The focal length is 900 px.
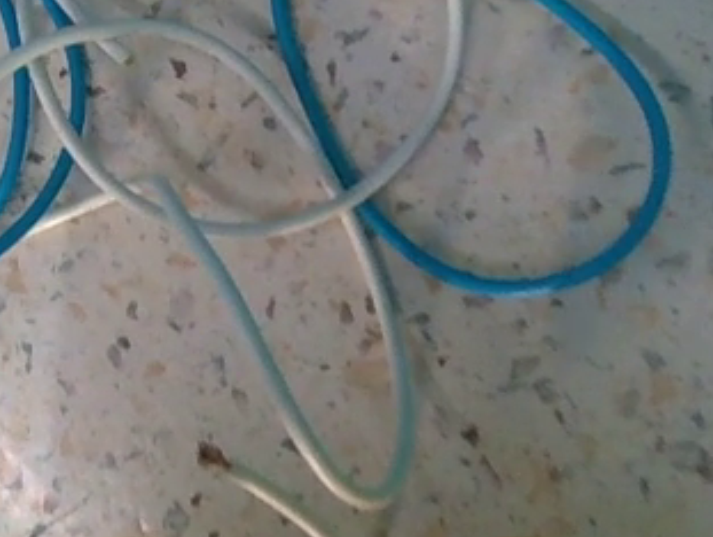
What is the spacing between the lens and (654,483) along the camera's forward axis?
10.1cm

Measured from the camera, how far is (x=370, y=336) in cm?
10.5

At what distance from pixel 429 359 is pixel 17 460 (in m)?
0.05

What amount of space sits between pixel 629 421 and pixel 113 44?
0.244ft

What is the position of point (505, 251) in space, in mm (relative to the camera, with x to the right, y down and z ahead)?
(17, -2, 104)

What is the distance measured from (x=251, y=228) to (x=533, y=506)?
0.148ft

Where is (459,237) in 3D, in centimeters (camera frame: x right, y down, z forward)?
(1.2, -0.4, 10.4)

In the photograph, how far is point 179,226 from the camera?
107 mm

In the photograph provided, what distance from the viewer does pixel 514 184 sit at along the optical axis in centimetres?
10.4

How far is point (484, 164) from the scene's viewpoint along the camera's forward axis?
10.4 cm

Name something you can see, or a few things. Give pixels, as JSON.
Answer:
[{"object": "cables", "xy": [292, 63]}]

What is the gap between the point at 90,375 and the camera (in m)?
0.11

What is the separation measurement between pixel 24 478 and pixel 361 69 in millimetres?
65

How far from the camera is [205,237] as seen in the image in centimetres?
10.7

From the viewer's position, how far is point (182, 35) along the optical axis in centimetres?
10.5
